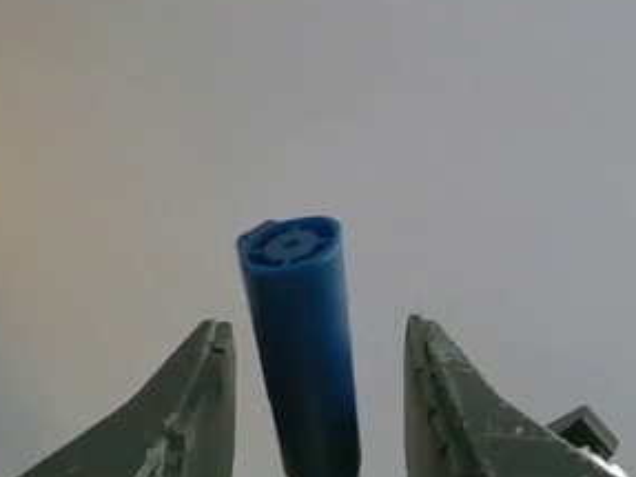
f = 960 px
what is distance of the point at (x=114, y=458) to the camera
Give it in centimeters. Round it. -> The camera is 9 cm from the point at (x=114, y=458).
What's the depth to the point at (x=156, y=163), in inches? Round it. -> The depth is 33 in.
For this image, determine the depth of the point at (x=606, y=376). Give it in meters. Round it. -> Roughly 0.78 m from the viewpoint.
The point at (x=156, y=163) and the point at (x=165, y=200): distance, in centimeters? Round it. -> About 3 cm apart.
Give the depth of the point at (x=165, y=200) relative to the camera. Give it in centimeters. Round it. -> Roughly 83 cm.
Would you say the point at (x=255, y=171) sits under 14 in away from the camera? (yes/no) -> No.
